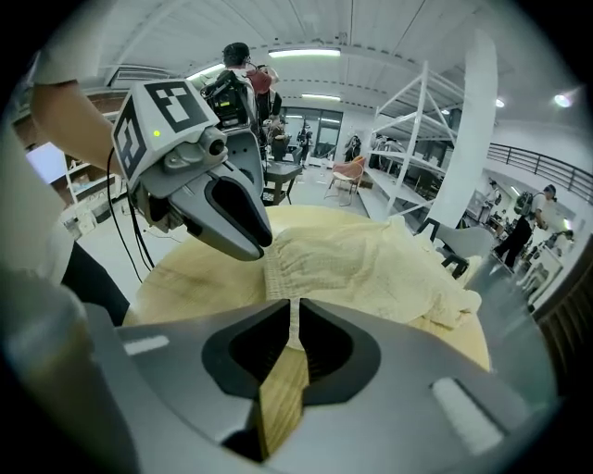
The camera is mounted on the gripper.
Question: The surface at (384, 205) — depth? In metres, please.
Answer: 2.322 m.

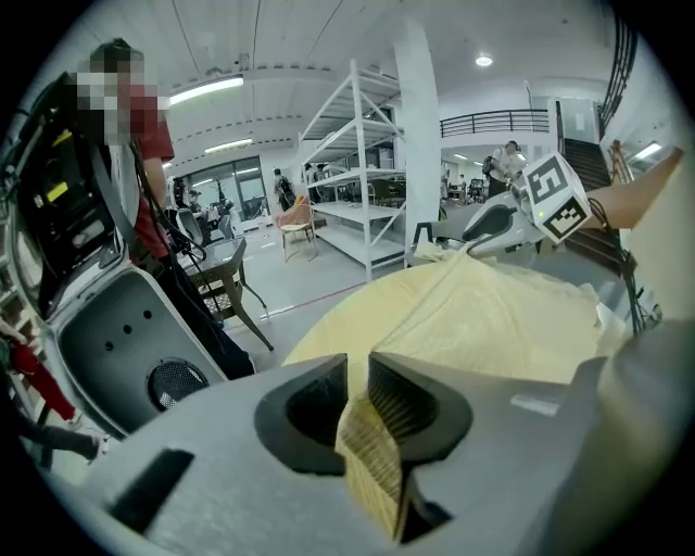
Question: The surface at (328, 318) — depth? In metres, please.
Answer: 0.208 m.

